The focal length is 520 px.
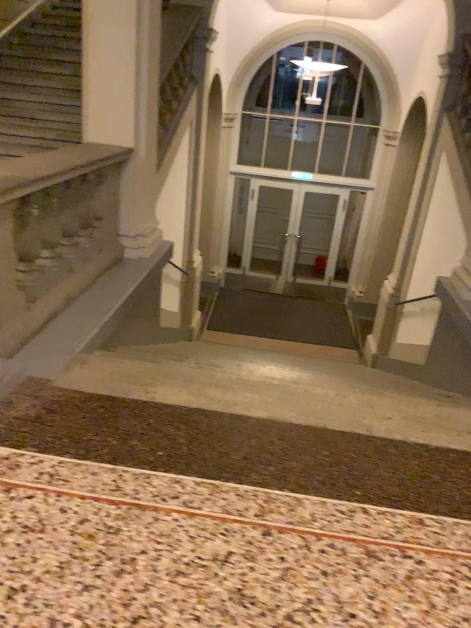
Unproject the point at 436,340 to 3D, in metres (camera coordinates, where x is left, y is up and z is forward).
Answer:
(-1.76, -0.30, 4.57)

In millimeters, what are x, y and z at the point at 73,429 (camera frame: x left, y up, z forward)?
(677, -513, 2199)

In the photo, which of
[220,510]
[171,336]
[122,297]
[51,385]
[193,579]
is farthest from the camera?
[171,336]

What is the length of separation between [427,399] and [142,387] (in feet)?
4.98

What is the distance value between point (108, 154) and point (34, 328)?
1454 millimetres

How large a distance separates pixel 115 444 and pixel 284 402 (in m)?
0.85

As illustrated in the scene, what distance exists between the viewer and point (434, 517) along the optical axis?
6.33ft

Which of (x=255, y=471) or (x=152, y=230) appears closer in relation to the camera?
(x=255, y=471)

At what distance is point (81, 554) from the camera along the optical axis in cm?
165

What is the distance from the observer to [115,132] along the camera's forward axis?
405 cm

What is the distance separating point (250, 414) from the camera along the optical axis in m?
2.42

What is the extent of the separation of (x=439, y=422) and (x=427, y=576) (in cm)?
95

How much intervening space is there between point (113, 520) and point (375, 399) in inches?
57.7

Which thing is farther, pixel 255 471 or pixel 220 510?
pixel 255 471

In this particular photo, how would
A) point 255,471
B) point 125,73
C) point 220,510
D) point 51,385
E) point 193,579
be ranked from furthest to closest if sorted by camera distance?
point 125,73
point 51,385
point 255,471
point 220,510
point 193,579

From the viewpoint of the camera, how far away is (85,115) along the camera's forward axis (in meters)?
4.10

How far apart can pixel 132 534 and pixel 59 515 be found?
0.87 feet

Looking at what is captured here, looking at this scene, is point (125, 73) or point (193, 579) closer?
point (193, 579)

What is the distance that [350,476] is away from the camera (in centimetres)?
210

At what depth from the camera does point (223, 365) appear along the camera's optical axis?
10.1 ft

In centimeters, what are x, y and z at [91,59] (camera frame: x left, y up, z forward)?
(108, 186, 391)

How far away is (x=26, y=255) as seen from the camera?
2.85 metres

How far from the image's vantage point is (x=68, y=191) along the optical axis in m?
3.49
